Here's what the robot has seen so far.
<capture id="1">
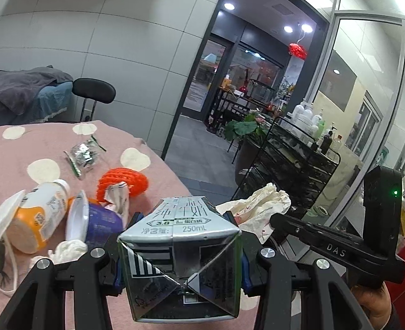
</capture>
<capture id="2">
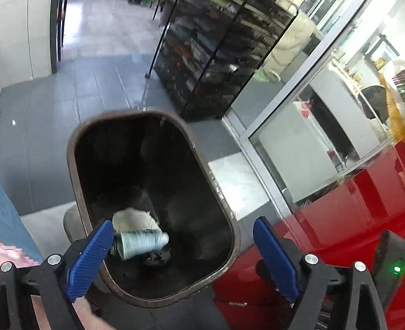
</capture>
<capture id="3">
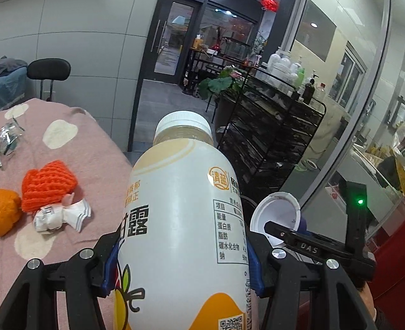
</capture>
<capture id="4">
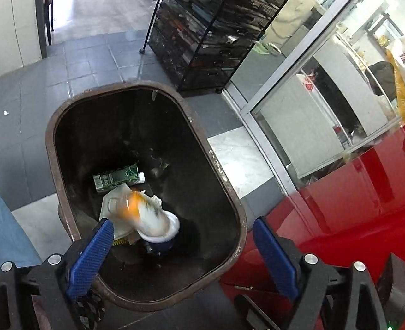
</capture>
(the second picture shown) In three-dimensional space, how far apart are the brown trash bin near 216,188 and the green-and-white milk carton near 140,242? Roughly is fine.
0.2 m.
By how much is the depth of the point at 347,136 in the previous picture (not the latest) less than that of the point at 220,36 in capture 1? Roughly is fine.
2.8 m.
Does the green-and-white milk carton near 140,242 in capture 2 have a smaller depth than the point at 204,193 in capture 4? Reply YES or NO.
NO.
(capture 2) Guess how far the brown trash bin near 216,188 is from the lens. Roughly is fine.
0.3 m.
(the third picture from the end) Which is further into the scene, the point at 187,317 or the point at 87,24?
The point at 87,24.
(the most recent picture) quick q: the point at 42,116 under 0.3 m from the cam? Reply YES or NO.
NO.
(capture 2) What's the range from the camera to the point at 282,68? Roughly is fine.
2.1 m.
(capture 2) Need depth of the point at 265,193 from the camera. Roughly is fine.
1.1 m.
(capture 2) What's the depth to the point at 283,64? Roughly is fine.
2.1 m.
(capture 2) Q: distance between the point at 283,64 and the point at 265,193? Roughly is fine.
1.8 m.
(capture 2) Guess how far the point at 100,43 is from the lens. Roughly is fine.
1.4 m.
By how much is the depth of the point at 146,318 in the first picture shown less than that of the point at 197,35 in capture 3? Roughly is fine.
3.6 m.
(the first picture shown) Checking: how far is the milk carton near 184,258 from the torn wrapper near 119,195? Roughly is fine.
0.2 m.
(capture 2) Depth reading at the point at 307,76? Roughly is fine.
0.8 m.
